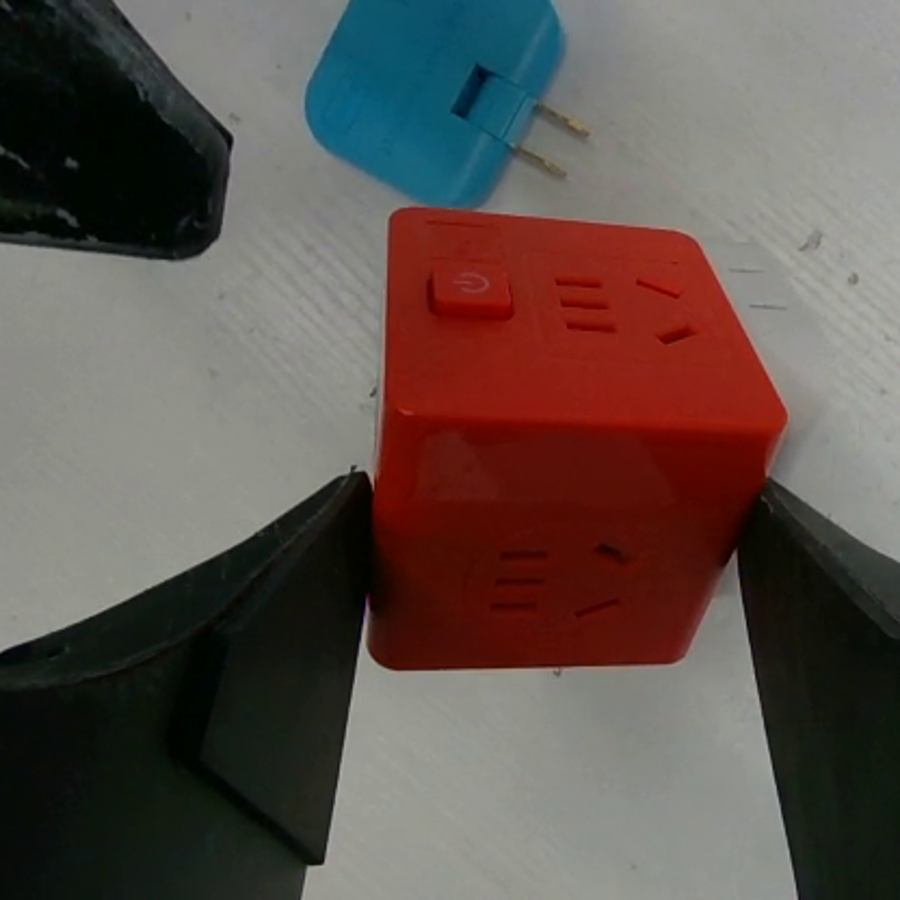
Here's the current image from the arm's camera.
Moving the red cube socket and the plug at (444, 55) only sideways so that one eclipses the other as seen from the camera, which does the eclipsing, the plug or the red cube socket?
the red cube socket
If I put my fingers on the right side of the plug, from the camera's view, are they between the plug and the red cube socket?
yes
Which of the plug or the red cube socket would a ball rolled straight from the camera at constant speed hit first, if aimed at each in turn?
the red cube socket
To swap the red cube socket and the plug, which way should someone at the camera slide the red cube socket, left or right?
left
